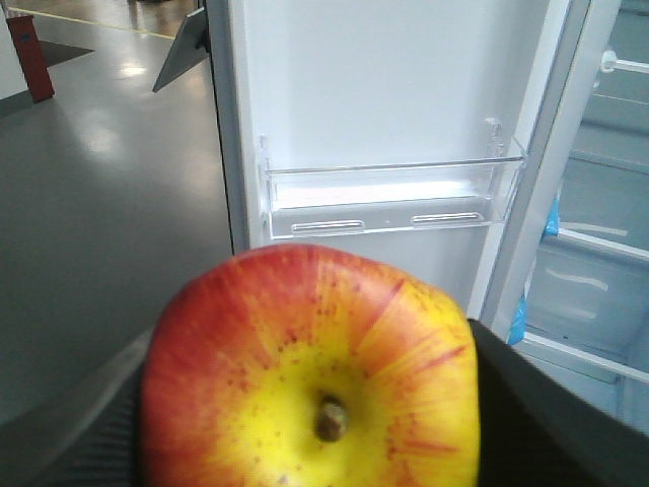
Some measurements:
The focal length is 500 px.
1. I need the actual distance from the surface at column 135, row 277 to the open door at pixel column 384, row 91, not the on-screen one. I need it in mm.
1826
2. The surface at column 69, row 471 is how far from the red apple at pixel column 308, row 374? I need it in mm.
38
3. Let me know whether the surface at column 498, row 94 is farther from the camera than 290 mm. True or false?
true
